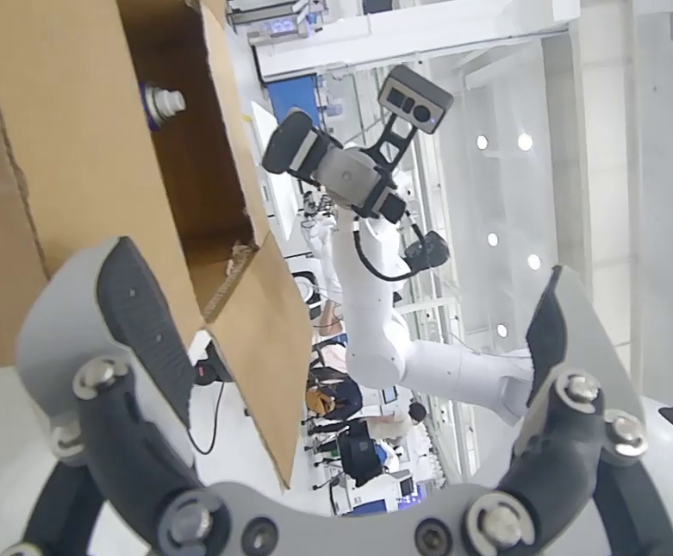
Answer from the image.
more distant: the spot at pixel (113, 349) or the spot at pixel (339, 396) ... spot at pixel (339, 396)
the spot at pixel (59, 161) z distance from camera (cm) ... 13.5
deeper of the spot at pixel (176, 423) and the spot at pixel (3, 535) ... spot at pixel (3, 535)
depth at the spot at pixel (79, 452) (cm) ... 7.8
